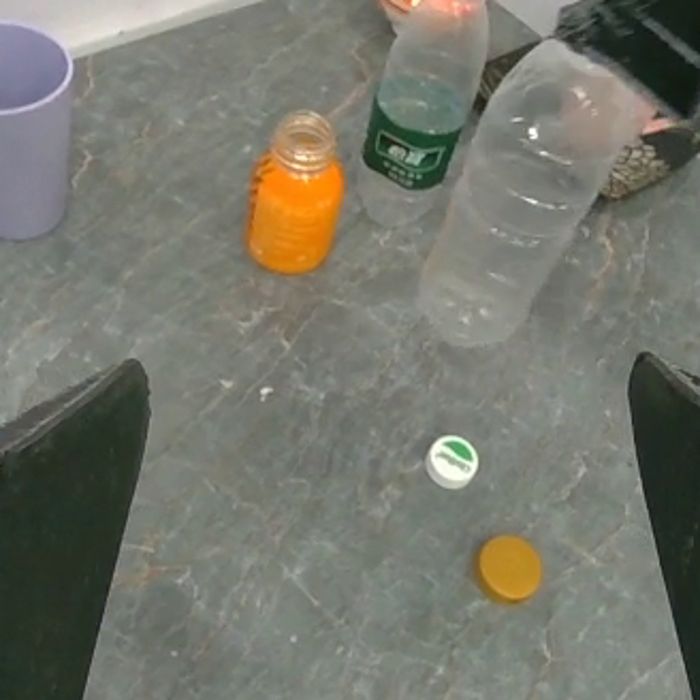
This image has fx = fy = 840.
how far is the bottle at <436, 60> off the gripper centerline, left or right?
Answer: 2.7 cm right
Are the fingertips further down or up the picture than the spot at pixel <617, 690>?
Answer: up
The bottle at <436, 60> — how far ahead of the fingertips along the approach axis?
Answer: 37.1 cm
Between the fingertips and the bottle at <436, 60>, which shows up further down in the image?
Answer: the fingertips
